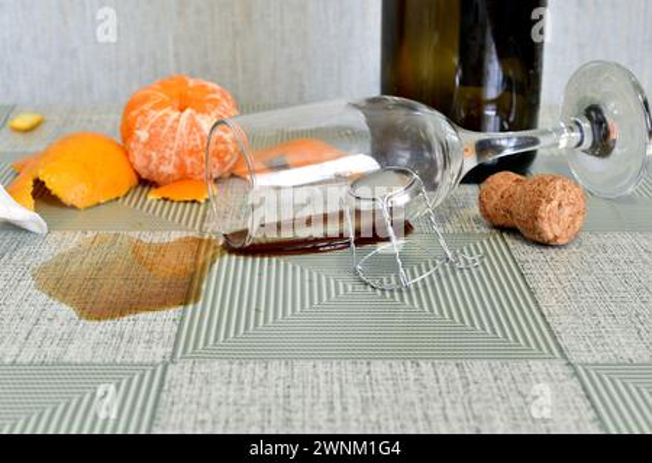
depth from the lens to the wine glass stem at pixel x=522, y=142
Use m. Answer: It's about 0.712 m away.
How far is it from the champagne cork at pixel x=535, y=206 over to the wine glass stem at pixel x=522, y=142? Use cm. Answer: Close to 5.3 cm.
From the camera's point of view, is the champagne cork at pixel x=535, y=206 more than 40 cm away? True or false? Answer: True
